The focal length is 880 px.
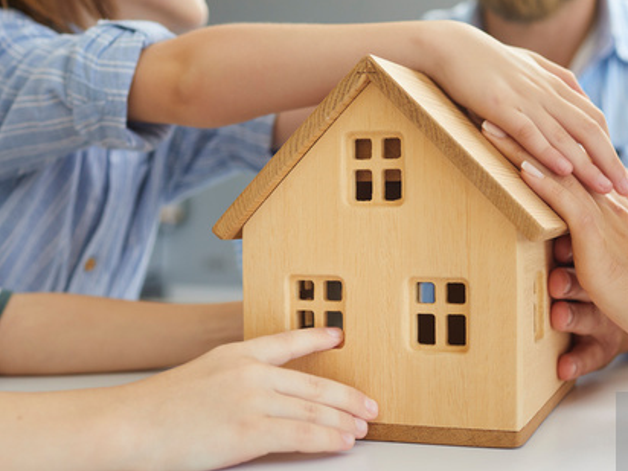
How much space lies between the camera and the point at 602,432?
2.17ft

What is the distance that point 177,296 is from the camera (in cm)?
337

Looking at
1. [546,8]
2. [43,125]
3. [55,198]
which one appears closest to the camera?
[43,125]

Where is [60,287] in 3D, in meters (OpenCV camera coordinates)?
(-0.36, 0.07, 1.28)

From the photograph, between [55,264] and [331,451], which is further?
[55,264]

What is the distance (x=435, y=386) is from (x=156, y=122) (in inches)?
18.7

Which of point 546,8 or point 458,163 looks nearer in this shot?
point 458,163

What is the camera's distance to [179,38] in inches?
35.5

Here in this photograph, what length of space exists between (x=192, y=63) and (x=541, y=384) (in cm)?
45

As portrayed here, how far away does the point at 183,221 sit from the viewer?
346cm

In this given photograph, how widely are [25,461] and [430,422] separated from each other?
28 cm

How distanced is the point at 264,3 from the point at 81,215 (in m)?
2.26

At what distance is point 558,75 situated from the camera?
29.1 inches

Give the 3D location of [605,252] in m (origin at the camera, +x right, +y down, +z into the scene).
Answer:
(0.23, 0.01, 0.67)

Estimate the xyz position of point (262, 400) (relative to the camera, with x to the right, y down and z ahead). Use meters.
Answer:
(-0.04, 0.11, 0.62)

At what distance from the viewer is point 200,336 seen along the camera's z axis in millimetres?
917

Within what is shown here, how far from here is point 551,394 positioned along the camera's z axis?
0.73 meters

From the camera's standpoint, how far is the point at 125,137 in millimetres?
959

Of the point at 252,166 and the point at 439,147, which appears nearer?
the point at 439,147

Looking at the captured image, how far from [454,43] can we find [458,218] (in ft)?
0.53

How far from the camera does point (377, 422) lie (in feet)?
2.20

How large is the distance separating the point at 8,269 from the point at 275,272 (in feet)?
2.18

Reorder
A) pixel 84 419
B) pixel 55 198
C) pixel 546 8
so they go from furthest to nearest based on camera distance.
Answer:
pixel 546 8 → pixel 55 198 → pixel 84 419
